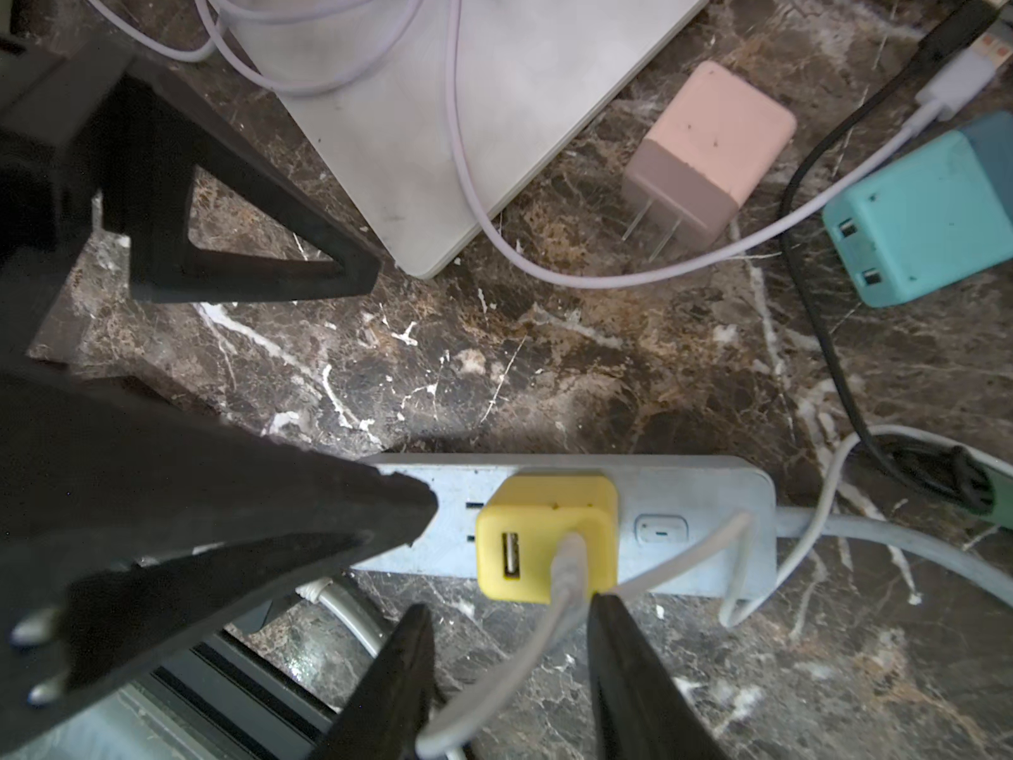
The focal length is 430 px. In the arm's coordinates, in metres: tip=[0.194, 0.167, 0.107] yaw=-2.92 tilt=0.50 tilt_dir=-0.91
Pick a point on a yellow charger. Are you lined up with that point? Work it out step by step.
Yellow charger: at (539, 508)
Spot straight below the gripper: (536, 570)
Offset right in the picture ≈ 0.000 m
Offset up in the picture ≈ 0.015 m
Picture right, in the arm's axes = (cos(yaw), sin(yaw)) = (cos(-2.92), sin(-2.92)) = (-0.976, -0.220)
Picture up, in the arm's axes = (-sin(yaw), cos(yaw)) = (0.220, -0.976)
Move = offset right × picture right + offset up × picture up = 0.000 × (-0.976, -0.220) + 0.015 × (0.220, -0.976) = (0.003, -0.015) m
Goal = tip + move = (0.194, 0.167) + (0.003, -0.015) = (0.197, 0.152) m
Distance to move = √(0.003² + (-0.015)²) = 0.015 m
Lined up (within 0.02 m)? 0.015 < 0.02, so yes
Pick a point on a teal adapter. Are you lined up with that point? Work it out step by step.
Teal adapter: at (948, 212)
Spot straight below the gripper: (536, 570)
Offset right in the picture ≈ 0.122 m
Offset up in the picture ≈ 0.099 m
Picture right, in the arm's axes = (cos(yaw), sin(yaw)) = (cos(-2.92), sin(-2.92)) = (-0.976, -0.220)
Picture up, in the arm's axes = (-sin(yaw), cos(yaw)) = (0.220, -0.976)
Move = offset right × picture right + offset up × picture up = 0.122 × (-0.976, -0.220) + 0.099 × (0.220, -0.976) = (-0.097, -0.123) m
Goal = tip + move = (0.194, 0.167) + (-0.097, -0.123) = (0.097, 0.044) m
Distance to move = √((-0.097)² + (-0.123)²) = 0.157 m
Lined up (within 0.02 m)? 0.157 ≥ 0.02, so no
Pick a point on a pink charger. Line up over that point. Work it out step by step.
Pink charger: at (712, 146)
Spot straight below the gripper: (536, 570)
Offset right in the picture ≈ 0.053 m
Offset up in the picture ≈ 0.124 m
Picture right, in the arm's axes = (cos(yaw), sin(yaw)) = (cos(-2.92), sin(-2.92)) = (-0.976, -0.220)
Picture up, in the arm's axes = (-sin(yaw), cos(yaw)) = (0.220, -0.976)
Move = offset right × picture right + offset up × picture up = 0.053 × (-0.976, -0.220) + 0.124 × (0.220, -0.976) = (-0.024, -0.133) m
Goal = tip + move = (0.194, 0.167) + (-0.024, -0.133) = (0.170, 0.034) m
Distance to move = √((-0.024)² + (-0.133)²) = 0.135 m
Lined up before the move (within 0.02 m)? 0.135 ≥ 0.02, so no
